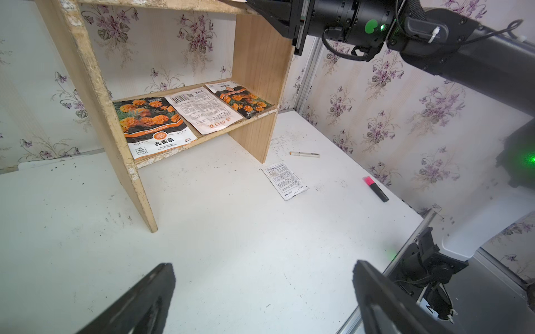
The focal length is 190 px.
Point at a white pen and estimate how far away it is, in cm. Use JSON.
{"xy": [292, 153], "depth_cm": 75.6}
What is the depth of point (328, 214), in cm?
59.2
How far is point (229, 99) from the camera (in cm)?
49.5
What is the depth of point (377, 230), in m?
0.592
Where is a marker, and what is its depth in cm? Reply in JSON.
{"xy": [368, 180], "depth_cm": 73.4}
